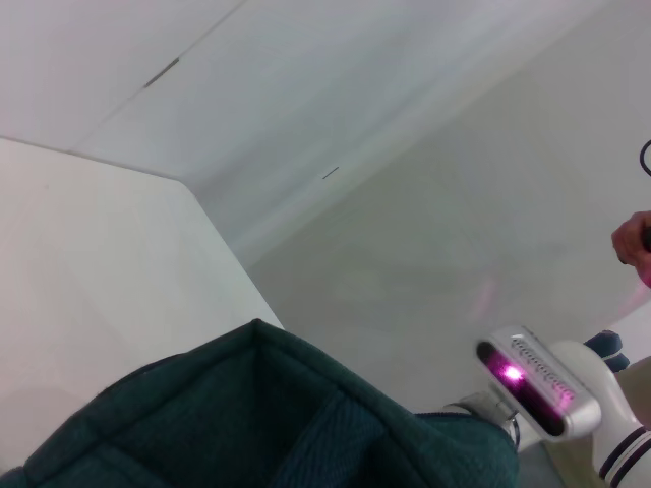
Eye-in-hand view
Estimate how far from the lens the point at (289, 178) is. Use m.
Somewhere near 1.149 metres.
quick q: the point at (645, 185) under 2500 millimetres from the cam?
Yes.
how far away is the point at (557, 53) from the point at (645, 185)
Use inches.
Roughly 14.6 inches.
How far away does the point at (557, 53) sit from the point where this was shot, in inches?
Depth: 57.8 inches.
